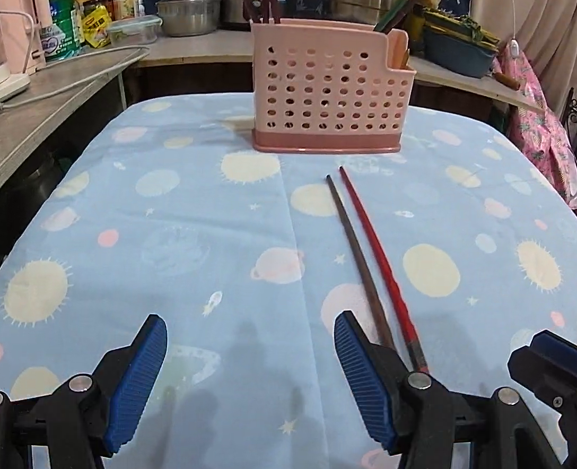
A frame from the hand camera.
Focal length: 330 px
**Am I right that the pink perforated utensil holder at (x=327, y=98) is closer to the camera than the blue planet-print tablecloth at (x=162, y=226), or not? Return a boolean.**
False

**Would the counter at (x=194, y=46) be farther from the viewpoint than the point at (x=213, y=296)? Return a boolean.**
True

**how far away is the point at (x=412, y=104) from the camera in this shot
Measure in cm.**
79.0 centimeters

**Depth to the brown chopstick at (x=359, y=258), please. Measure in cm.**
24.6 centimeters

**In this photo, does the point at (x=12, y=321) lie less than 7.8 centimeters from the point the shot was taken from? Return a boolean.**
False

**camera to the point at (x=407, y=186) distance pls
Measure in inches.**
12.9 inches

